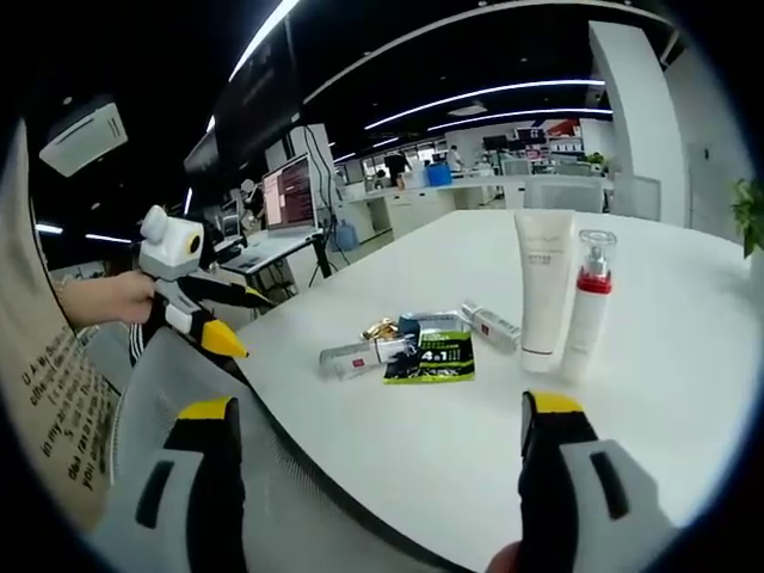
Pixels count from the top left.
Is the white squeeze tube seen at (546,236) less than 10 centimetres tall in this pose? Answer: Nope
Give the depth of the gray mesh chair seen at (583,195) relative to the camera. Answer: Close to 83.9 centimetres.
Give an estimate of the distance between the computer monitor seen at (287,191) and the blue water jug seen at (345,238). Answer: That's roughly 297.6 centimetres.
